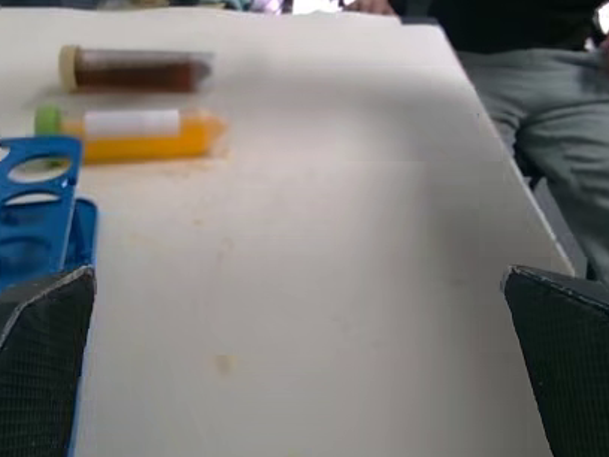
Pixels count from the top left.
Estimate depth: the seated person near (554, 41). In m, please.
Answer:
1.091 metres
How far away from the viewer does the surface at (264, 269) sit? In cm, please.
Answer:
27.5 centimetres
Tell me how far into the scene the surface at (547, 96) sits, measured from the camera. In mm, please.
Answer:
1069 millimetres
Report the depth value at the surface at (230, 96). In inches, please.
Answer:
17.4 inches
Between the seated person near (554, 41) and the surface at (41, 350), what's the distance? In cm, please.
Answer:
117.5 centimetres
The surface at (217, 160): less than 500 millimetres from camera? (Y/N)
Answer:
Y
